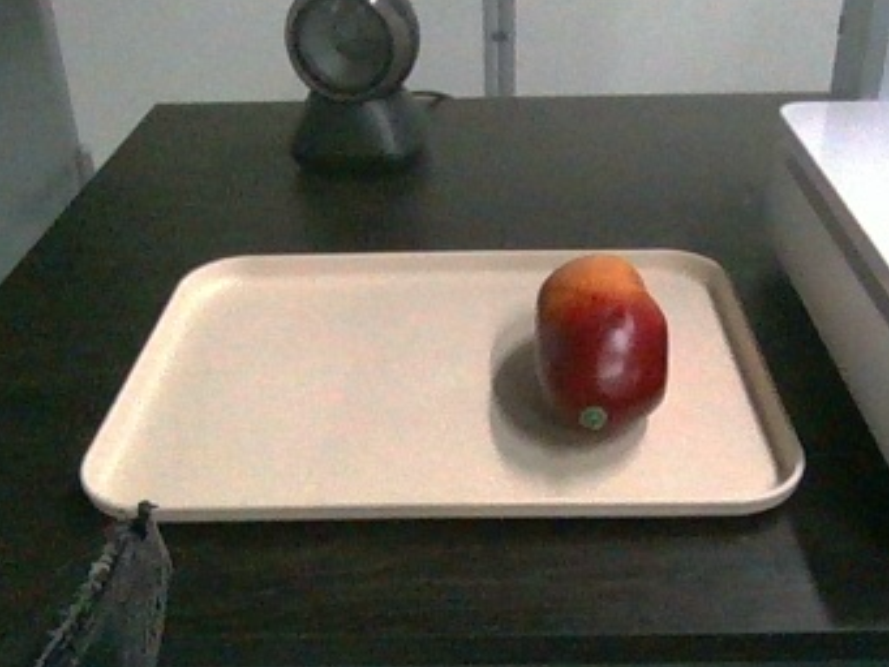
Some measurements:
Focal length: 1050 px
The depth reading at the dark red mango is 441 millimetres.
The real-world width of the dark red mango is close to 56 millimetres.
